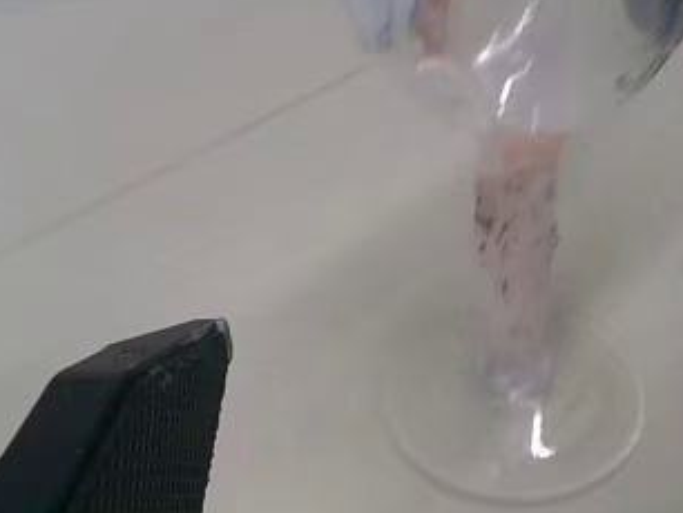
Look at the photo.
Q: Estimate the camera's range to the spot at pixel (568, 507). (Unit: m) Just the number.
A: 0.193
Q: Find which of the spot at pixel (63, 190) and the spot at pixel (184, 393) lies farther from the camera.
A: spot at pixel (63, 190)
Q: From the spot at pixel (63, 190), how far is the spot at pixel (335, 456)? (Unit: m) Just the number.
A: 0.158
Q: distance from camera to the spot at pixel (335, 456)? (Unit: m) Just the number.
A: 0.213
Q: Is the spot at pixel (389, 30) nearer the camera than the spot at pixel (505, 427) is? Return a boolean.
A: True
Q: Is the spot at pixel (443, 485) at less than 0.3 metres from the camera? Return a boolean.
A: True
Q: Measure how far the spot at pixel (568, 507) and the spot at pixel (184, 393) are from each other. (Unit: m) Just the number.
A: 0.129
